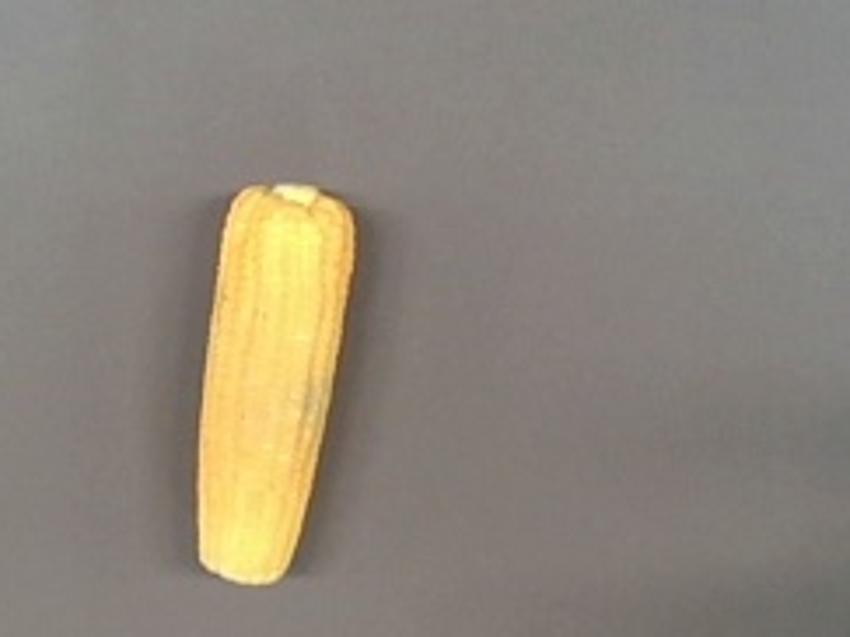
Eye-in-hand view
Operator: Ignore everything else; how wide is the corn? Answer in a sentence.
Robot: I'd say 4.6 centimetres.
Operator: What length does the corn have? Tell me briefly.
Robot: Maybe 15.7 centimetres.
